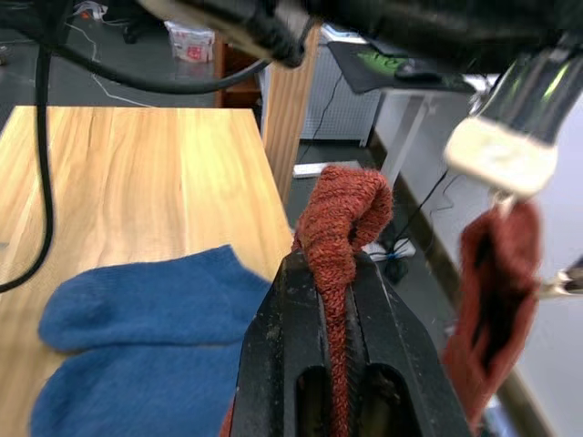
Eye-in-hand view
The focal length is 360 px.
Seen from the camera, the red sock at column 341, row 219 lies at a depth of 3.0 inches.
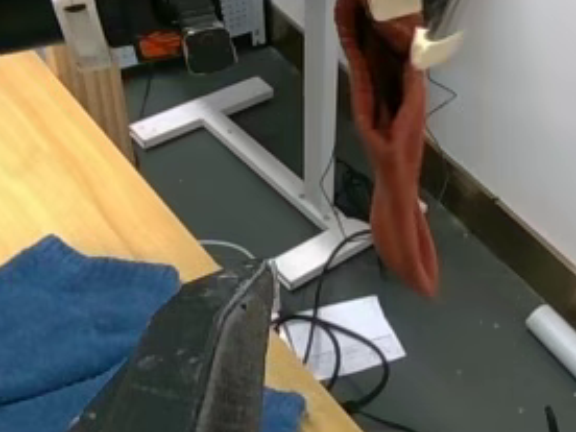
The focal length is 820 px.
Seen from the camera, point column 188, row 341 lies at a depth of 3.1 inches.
